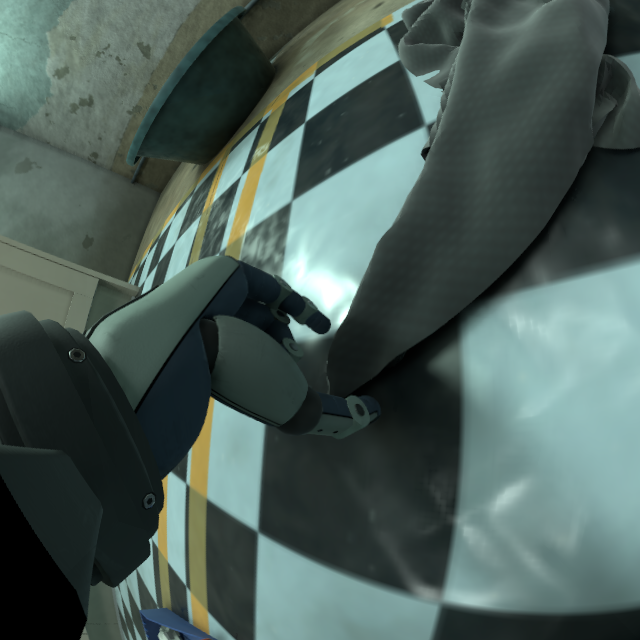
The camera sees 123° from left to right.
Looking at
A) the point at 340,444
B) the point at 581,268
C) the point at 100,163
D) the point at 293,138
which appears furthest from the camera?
the point at 100,163

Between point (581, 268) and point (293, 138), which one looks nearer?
point (581, 268)

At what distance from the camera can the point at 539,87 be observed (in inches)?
3.42

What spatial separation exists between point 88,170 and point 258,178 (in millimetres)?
1641

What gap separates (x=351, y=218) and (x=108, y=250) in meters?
1.605

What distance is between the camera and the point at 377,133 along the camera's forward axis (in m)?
0.219

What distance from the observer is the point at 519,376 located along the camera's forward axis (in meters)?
0.105

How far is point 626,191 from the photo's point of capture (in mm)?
78

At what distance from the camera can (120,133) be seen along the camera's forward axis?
1.069 m

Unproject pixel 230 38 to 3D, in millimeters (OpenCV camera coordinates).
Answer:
(-198, -623, 429)

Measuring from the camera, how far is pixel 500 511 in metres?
0.091

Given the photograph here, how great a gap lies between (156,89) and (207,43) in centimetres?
82.8

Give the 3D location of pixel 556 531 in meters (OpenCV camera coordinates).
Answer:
(0.094, 0.084, 0.070)

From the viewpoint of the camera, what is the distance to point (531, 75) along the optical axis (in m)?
0.087

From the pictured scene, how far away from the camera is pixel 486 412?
111mm

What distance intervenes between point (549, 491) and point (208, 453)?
0.923ft

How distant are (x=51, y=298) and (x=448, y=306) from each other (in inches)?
41.20

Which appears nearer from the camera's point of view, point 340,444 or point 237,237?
point 340,444

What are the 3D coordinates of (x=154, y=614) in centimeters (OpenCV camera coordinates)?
(-23.9, 42.5, 22.8)

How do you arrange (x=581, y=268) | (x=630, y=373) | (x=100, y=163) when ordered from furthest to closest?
1. (x=100, y=163)
2. (x=581, y=268)
3. (x=630, y=373)

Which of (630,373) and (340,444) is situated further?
(340,444)

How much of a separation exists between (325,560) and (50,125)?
2020mm

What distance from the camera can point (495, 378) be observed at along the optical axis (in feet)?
0.371
